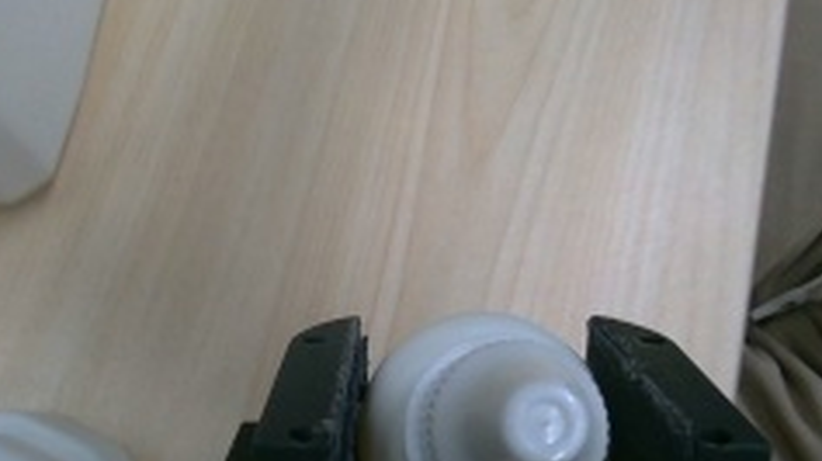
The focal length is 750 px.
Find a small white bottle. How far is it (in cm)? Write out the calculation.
Location: (483, 417)
Edge pixels: (362, 440), (605, 440)
Span in the image = 605 - 362 = 243 px
True span: about 2.8 cm
Distance = focal length * true span / span in the image = 750 * 2.8 / 243 = 8.6 cm
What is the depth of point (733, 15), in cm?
18.8
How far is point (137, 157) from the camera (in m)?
0.17
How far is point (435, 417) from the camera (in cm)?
8.4
